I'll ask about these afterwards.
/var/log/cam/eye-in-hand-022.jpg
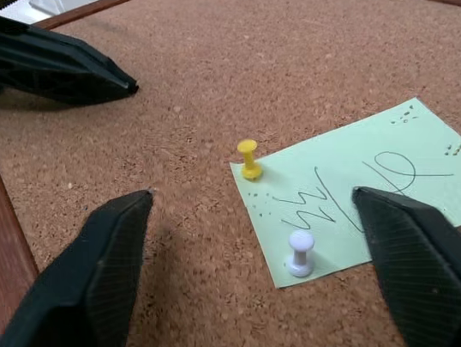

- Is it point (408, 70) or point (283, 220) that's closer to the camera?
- Point (283, 220).
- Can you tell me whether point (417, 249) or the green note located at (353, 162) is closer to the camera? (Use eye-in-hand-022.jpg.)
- Point (417, 249).
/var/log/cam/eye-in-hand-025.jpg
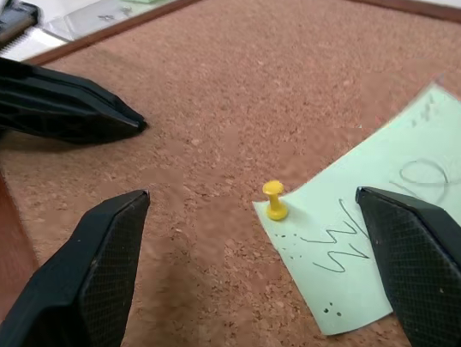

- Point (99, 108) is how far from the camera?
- 15.0 cm.
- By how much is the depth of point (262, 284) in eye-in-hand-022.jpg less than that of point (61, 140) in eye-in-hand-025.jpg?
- 7.2 cm.
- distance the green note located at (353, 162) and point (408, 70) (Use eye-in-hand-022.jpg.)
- 7.0 cm.
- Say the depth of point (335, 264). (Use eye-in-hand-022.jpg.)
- 9.6 cm.
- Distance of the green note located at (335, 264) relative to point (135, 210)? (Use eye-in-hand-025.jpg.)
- 6.2 cm.
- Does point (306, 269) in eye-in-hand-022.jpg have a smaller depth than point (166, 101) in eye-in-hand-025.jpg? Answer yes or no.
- Yes.
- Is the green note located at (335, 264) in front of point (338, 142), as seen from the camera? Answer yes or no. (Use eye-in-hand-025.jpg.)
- Yes.
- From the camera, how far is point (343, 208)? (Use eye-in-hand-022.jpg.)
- 10.9 cm.
